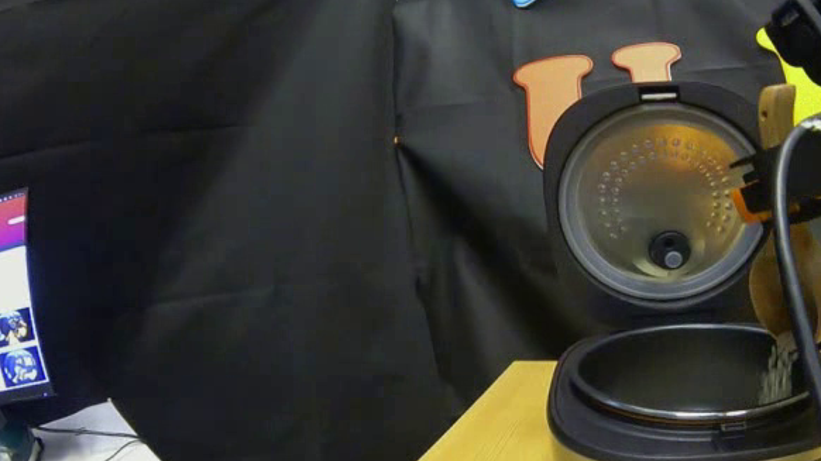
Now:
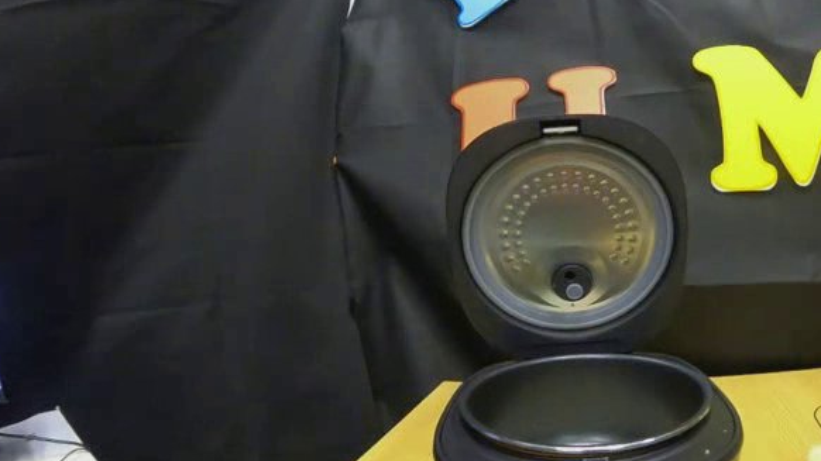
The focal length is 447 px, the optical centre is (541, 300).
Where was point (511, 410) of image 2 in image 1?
[625, 378]
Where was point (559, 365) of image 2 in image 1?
[665, 335]
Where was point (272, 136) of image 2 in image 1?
[330, 118]
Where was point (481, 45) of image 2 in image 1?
[539, 24]
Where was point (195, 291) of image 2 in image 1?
[255, 275]
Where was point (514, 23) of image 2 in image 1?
[569, 2]
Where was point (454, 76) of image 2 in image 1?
[514, 55]
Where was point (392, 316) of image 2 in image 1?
[461, 297]
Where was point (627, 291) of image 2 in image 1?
[724, 259]
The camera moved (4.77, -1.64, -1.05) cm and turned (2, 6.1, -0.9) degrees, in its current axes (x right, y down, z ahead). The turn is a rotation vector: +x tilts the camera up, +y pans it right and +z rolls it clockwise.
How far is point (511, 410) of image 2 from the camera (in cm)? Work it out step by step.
Same point in image 1: (625, 378)
Lens distortion: too large to triangulate
Depth ≈ 37.5 cm
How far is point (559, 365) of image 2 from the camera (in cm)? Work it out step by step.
Same point in image 1: (665, 335)
Lens distortion: too large to triangulate
Depth ≈ 40.9 cm
